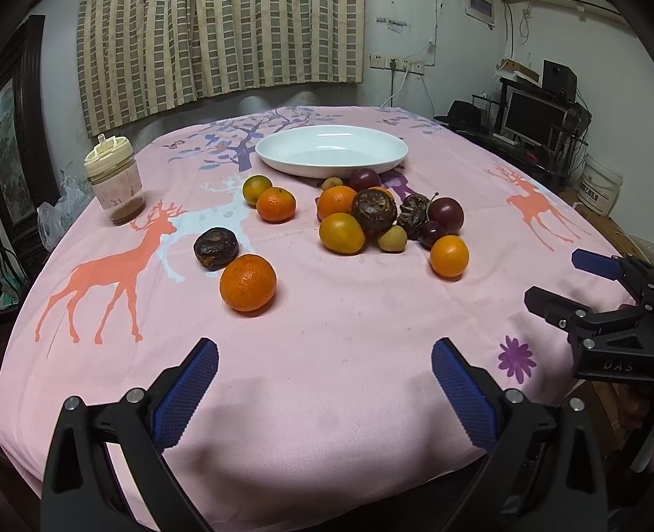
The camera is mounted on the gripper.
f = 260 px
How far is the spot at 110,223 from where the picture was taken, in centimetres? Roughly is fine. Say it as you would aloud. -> Thirty centimetres
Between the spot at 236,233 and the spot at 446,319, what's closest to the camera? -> The spot at 446,319
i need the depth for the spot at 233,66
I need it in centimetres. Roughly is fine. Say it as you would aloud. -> Eighty-four centimetres
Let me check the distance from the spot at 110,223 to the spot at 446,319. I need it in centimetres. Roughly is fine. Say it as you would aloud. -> Forty-six centimetres
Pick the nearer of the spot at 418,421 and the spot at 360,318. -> The spot at 418,421
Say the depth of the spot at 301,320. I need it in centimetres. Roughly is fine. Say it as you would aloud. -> Eighteen centimetres
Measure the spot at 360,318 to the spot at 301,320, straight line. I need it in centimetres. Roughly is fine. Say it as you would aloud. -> Four centimetres
